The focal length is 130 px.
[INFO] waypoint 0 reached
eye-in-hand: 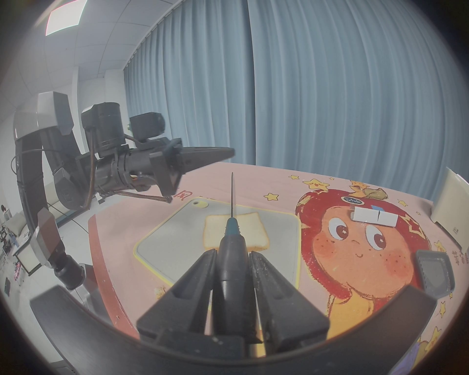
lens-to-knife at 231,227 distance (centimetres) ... 9.8
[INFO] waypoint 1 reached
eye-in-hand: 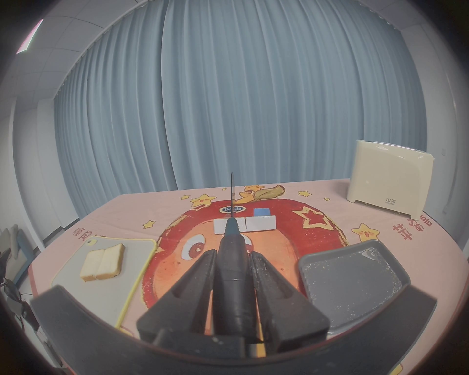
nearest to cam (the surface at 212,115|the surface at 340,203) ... surface at 340,203
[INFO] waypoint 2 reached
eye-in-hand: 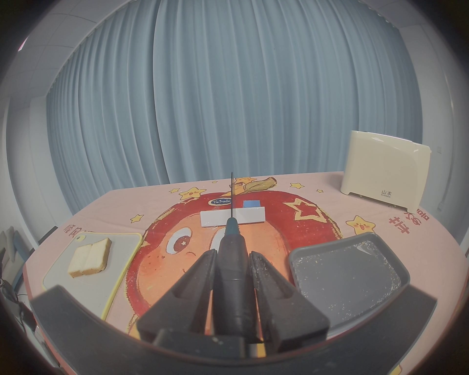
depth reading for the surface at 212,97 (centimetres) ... 73.2
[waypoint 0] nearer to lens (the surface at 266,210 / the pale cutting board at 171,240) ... pale cutting board at 171,240
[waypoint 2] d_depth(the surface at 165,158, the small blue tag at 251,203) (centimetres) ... 59.5
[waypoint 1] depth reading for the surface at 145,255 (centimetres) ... 18.5
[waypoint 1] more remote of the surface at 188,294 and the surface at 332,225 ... surface at 332,225
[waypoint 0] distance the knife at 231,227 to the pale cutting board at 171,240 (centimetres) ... 15.9
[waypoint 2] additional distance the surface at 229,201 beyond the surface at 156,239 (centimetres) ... 10.3
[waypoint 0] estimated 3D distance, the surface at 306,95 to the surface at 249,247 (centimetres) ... 100.2
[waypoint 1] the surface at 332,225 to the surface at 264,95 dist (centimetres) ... 87.4
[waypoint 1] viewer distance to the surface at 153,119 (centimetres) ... 82.3
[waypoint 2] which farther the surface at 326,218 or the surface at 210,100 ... surface at 210,100
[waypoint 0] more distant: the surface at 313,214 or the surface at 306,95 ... surface at 306,95
